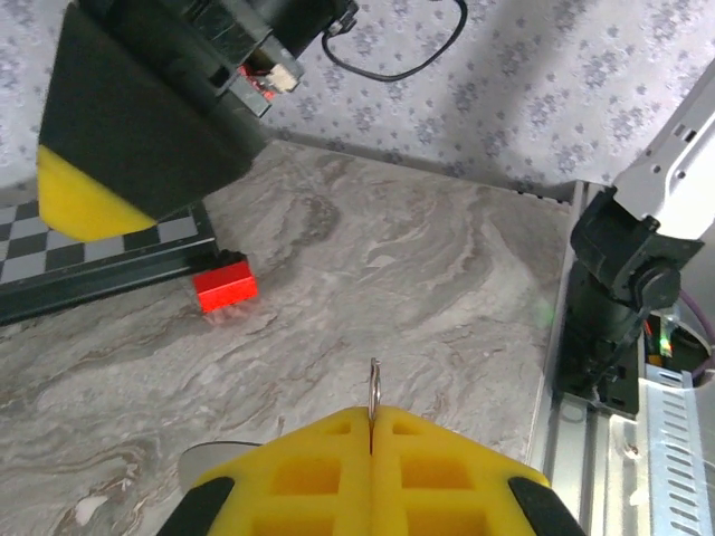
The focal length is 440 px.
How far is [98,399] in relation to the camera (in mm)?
390

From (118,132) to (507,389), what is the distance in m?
0.374

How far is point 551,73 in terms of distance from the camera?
0.609 m

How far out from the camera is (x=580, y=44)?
574mm

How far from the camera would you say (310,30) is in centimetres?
17.9

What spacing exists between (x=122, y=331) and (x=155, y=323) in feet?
0.109

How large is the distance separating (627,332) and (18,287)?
0.601 m

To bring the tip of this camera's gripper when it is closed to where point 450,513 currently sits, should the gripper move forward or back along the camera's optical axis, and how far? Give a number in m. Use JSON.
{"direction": "back", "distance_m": 0.034}

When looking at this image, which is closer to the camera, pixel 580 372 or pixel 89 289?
pixel 580 372

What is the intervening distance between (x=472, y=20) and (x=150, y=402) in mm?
623

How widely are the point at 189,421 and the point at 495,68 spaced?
606mm

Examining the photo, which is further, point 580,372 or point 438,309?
point 438,309

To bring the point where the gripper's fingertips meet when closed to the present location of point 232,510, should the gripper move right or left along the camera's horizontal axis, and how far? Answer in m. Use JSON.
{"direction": "left", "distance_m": 0.018}

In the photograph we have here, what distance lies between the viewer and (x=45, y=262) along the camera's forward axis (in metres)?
0.469

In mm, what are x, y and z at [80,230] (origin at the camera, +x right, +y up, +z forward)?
(-91, 12, 140)

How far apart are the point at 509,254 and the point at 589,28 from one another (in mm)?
313

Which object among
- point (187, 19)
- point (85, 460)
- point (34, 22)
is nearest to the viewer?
point (187, 19)

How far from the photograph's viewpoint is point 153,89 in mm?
119

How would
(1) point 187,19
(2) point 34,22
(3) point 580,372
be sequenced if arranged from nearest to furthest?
(1) point 187,19 → (3) point 580,372 → (2) point 34,22

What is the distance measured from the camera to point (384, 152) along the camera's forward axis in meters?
0.804

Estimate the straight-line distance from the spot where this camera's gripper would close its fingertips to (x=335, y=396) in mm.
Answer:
313

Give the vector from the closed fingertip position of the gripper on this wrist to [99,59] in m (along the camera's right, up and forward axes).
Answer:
(-0.069, 0.089, 0.019)

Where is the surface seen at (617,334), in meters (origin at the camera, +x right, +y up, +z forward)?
(0.239, -0.062, 0.408)

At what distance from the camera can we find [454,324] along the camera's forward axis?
458mm

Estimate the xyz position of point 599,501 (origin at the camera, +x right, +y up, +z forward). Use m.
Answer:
(0.178, -0.176, 0.327)

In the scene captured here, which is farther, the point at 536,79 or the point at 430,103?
the point at 430,103

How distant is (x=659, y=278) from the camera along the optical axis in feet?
1.116
